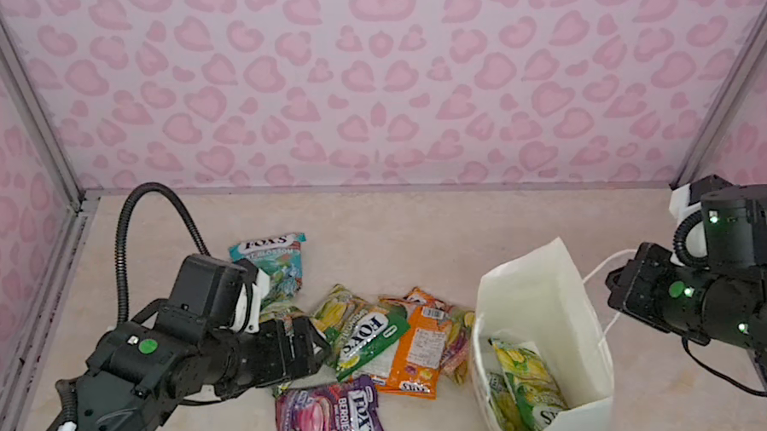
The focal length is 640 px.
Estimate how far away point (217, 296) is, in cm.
60.4
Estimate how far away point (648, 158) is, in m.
1.231
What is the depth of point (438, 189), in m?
1.249
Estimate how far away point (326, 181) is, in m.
1.245
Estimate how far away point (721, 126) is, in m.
1.131
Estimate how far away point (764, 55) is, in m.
1.016
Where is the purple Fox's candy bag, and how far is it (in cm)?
(319, 425), 88.8 cm
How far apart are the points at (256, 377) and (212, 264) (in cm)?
15.4
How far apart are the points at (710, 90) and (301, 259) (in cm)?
77.0
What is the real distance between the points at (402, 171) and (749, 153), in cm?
59.7
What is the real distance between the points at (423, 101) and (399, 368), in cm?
46.9
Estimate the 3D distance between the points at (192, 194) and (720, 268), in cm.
95.6
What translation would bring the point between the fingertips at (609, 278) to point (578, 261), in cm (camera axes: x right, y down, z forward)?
-1.1, -1.5, 6.2
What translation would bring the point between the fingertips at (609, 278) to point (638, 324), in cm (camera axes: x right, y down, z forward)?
-0.4, 4.0, -7.5
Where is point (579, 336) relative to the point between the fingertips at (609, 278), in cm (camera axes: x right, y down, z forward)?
-0.8, 7.2, 6.5
